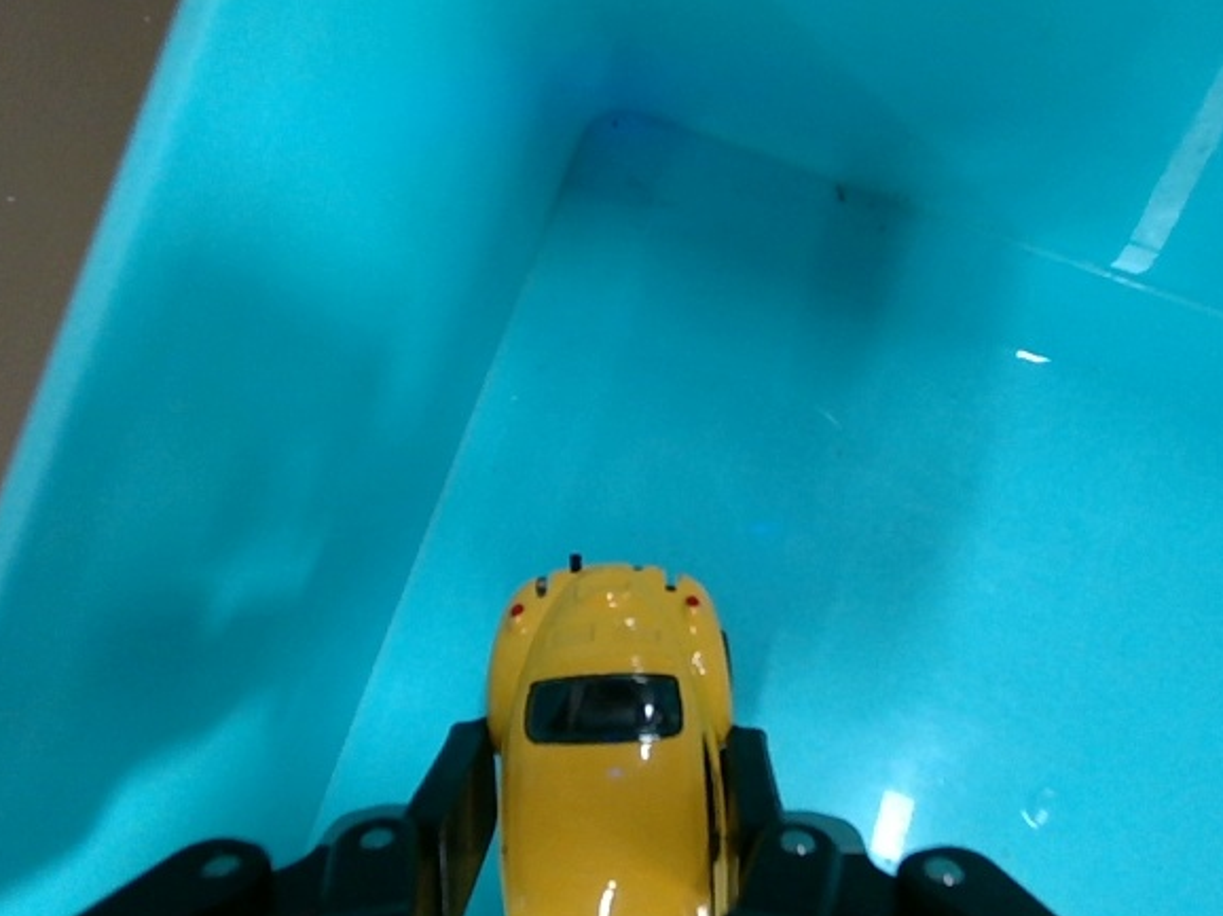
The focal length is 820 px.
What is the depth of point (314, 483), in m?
0.142
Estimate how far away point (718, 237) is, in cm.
18.4
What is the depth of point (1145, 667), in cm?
16.9
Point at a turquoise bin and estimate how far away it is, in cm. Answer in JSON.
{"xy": [889, 301], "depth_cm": 17.8}
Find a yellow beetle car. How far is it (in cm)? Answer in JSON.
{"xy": [608, 673], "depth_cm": 14.0}
